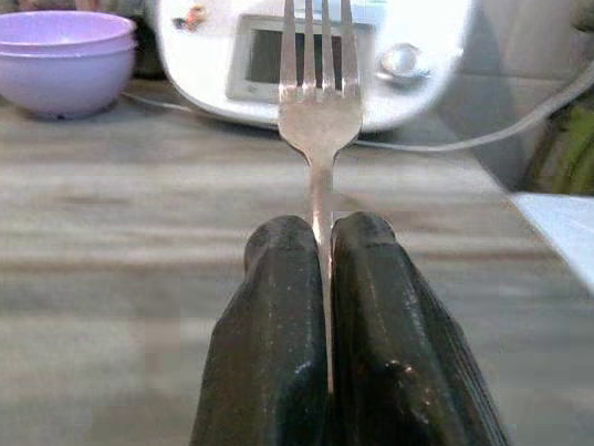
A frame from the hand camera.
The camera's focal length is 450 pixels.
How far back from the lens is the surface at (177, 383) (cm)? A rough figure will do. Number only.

16

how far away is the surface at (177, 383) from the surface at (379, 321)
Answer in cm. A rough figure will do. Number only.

13

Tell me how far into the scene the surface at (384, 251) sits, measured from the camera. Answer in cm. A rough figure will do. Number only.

7

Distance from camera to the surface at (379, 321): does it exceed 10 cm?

no

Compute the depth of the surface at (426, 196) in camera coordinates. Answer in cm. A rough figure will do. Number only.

32

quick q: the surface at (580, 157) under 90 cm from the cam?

yes

